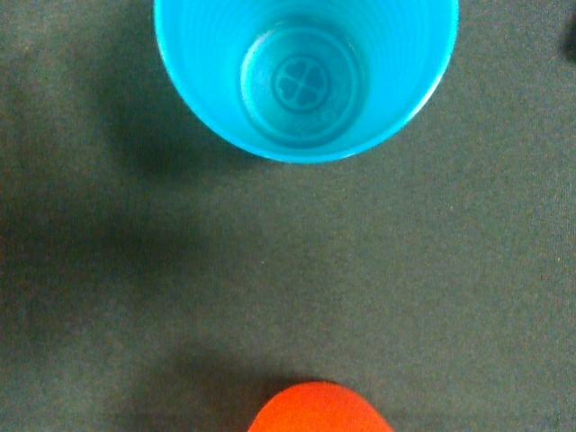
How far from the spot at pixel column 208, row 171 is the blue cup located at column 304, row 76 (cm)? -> 5.5 centimetres
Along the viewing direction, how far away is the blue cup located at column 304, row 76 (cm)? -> 22.0 centimetres
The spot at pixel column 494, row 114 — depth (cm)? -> 22.2 centimetres
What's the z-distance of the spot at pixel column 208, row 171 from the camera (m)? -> 0.224 metres
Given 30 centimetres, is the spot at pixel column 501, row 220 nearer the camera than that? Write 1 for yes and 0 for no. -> 1
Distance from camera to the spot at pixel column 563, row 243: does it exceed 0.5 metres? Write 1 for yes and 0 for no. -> 0
